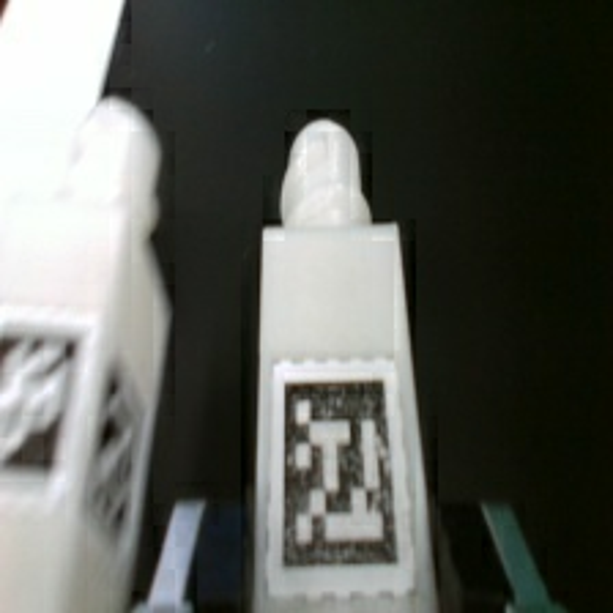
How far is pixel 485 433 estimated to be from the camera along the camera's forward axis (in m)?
0.12

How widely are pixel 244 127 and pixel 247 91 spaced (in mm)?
10

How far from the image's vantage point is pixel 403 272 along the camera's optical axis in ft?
0.43

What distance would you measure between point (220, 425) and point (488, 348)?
3.00 inches

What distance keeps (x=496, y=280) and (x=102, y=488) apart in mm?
111

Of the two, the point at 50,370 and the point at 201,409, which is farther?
the point at 201,409

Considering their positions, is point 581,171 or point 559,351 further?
point 581,171

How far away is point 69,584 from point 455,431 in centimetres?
9.1

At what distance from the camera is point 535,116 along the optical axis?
15.5 cm

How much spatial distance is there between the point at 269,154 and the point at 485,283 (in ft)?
0.24

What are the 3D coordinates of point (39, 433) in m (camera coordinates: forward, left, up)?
(0.085, 0.053, -0.015)

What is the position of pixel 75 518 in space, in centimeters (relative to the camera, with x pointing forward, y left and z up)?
(8.3, 4.5, -2.3)

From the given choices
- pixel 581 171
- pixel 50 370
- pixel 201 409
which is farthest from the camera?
pixel 581 171

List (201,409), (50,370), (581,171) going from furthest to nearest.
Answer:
(581,171)
(201,409)
(50,370)

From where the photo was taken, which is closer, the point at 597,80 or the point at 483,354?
the point at 483,354

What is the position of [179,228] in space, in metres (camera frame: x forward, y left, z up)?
(0.136, 0.041, 0.013)

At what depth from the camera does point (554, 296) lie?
13.0 centimetres

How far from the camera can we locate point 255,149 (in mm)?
148

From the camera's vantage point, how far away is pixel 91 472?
0.290 feet

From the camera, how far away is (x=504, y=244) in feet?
0.45

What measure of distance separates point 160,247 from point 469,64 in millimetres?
117

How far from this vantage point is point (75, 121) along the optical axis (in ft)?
0.49

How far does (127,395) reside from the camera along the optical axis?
0.10 m
